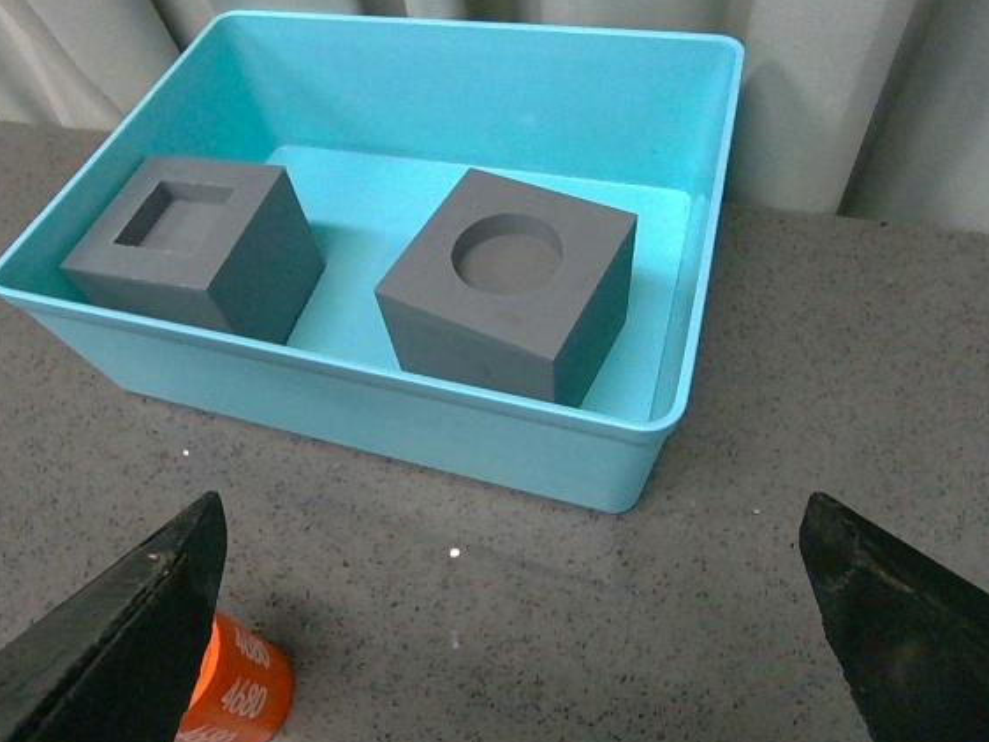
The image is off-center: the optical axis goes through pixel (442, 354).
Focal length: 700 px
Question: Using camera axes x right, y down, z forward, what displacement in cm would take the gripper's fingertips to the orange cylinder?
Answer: (-8.1, 10.0, 15.5)

